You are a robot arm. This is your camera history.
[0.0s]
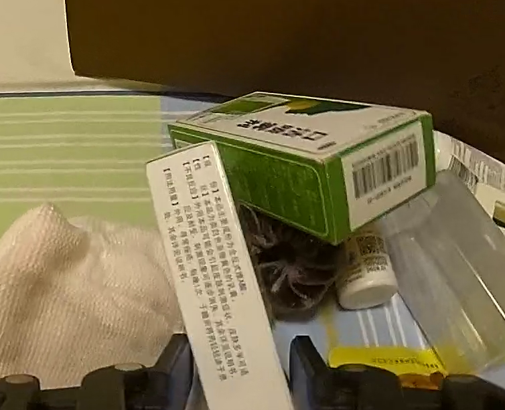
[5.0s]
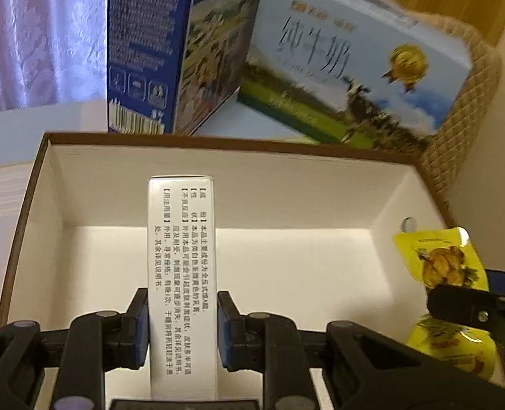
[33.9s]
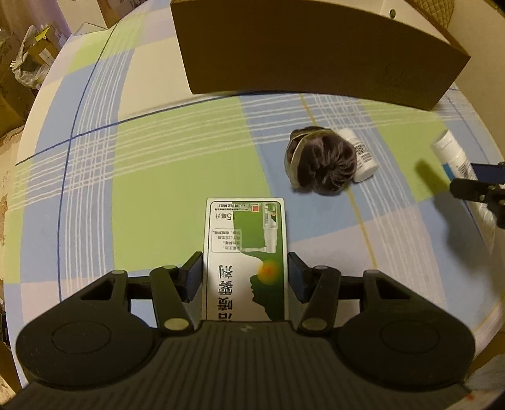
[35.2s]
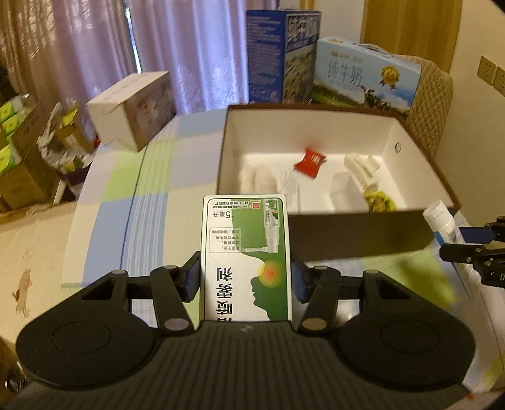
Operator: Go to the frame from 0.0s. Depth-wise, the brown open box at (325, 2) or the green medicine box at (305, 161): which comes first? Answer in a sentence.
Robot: Between the brown open box at (325, 2) and the green medicine box at (305, 161), the one closer to the camera is the green medicine box.
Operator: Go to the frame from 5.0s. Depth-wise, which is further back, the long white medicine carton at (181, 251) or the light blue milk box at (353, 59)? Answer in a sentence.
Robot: Ranking the long white medicine carton at (181, 251) and the light blue milk box at (353, 59) by depth, the farther comes out as the light blue milk box.
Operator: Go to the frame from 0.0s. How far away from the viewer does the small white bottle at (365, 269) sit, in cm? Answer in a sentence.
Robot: The z-distance from the camera to the small white bottle at (365, 269) is 21.1 cm.
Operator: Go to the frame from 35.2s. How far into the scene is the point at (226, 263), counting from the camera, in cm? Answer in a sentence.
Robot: The point at (226, 263) sits 13.2 cm from the camera.
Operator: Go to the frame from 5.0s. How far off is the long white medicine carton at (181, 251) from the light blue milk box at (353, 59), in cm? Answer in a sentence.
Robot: The light blue milk box at (353, 59) and the long white medicine carton at (181, 251) sit about 39.0 cm from each other.
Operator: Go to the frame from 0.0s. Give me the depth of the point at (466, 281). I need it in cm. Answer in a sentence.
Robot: The z-distance from the camera to the point at (466, 281) is 20.3 cm.
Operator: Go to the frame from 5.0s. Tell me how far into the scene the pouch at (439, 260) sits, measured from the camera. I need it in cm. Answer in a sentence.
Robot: The pouch at (439, 260) has a depth from the camera of 20.0 cm.
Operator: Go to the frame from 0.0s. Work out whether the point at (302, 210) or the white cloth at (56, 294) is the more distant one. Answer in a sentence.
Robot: Checking the point at (302, 210) against the white cloth at (56, 294), the farther from the camera turns out to be the point at (302, 210).
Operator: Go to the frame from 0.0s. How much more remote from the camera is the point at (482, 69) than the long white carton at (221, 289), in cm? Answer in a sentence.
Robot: Measured from the camera, the point at (482, 69) sits behind the long white carton at (221, 289) by 11.0 cm.
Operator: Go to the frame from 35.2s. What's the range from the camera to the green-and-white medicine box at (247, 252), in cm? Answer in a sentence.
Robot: The green-and-white medicine box at (247, 252) sits 13.5 cm from the camera.
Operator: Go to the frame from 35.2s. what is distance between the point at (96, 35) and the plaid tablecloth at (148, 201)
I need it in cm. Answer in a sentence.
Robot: Between the point at (96, 35) and the plaid tablecloth at (148, 201), the distance is 128.6 cm.
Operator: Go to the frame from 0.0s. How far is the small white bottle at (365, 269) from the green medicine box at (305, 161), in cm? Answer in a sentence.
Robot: Measured in 3D, the distance from the small white bottle at (365, 269) to the green medicine box at (305, 161) is 7.4 cm.
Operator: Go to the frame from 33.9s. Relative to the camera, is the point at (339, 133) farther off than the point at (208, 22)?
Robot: Yes.
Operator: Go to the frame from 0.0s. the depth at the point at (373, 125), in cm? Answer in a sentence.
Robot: The camera's distance to the point at (373, 125) comes out to 17.1 cm.
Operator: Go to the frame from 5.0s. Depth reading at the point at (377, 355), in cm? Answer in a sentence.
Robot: The range from the camera to the point at (377, 355) is 8.8 cm.
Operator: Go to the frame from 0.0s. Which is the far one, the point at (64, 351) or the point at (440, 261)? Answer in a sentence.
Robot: Of the point at (64, 351) and the point at (440, 261), the more distant from the viewpoint is the point at (440, 261).
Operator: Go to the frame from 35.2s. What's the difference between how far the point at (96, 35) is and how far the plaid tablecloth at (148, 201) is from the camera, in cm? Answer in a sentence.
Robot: Along the optical axis, the point at (96, 35) is offset behind the plaid tablecloth at (148, 201) by 49.4 cm.
